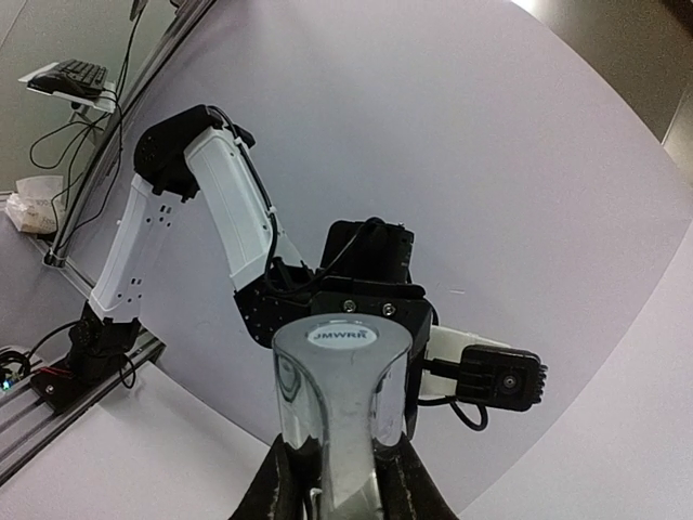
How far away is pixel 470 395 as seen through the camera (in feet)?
0.668

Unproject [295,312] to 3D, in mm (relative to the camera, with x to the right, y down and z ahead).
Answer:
(-35, 42, 297)

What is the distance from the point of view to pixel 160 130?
36.9 cm

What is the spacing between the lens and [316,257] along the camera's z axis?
0.621m

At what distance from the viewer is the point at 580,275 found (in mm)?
601

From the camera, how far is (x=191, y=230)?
0.632 m

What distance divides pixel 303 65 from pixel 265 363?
532mm

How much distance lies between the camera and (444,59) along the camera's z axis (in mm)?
555

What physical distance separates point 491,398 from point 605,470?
52.9 cm

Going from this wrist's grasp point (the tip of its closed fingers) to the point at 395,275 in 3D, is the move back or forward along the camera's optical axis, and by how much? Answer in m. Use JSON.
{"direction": "forward", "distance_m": 0.199}

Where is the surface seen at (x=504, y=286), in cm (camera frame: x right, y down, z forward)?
(29.0, 4.5, 61.2)

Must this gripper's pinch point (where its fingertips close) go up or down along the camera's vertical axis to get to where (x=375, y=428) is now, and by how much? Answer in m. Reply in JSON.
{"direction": "up", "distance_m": 0.020}

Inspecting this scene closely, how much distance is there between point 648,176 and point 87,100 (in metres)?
1.065

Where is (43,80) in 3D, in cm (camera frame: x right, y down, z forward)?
(-49.2, -30.0, 43.6)

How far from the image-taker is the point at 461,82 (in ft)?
1.838

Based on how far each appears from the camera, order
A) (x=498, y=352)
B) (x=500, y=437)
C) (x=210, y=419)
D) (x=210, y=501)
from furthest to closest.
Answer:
(x=500, y=437)
(x=210, y=419)
(x=210, y=501)
(x=498, y=352)

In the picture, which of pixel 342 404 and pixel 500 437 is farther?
pixel 500 437

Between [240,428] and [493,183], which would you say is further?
[240,428]

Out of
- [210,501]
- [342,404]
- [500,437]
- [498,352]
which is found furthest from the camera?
[500,437]

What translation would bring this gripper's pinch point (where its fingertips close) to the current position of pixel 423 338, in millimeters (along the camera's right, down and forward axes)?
(42, -11, 95)

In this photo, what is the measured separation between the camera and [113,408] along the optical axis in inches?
19.15

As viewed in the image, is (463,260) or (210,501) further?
(463,260)

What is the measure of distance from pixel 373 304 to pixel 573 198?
22.52 inches

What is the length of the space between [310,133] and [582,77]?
20.59 inches

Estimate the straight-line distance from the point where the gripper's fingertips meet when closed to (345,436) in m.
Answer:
0.038

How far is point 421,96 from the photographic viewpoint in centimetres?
56.9

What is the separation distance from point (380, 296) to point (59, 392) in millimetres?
501
